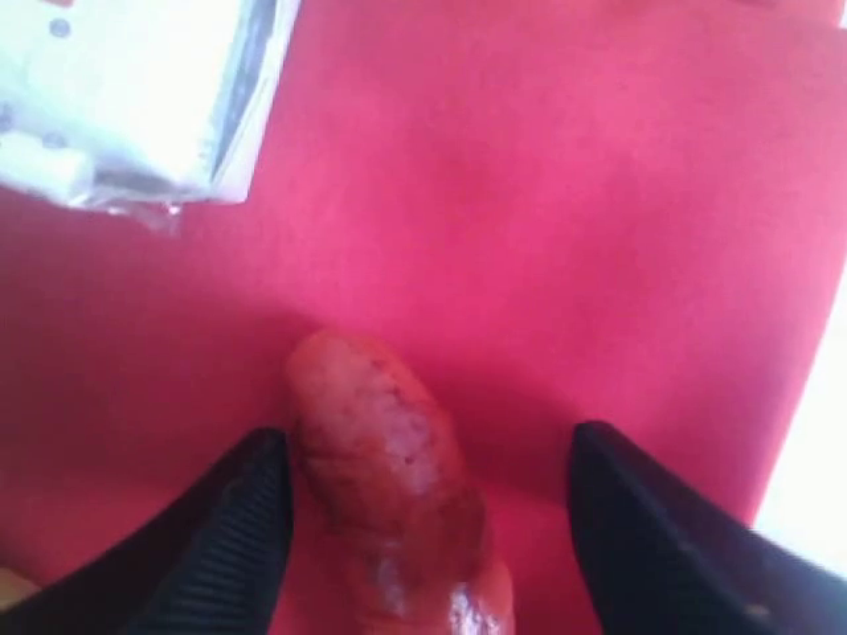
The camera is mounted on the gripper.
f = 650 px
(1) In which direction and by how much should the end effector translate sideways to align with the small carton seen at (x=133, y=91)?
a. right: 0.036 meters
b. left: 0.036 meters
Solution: b.
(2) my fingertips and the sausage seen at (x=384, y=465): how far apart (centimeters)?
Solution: 1.7 centimeters
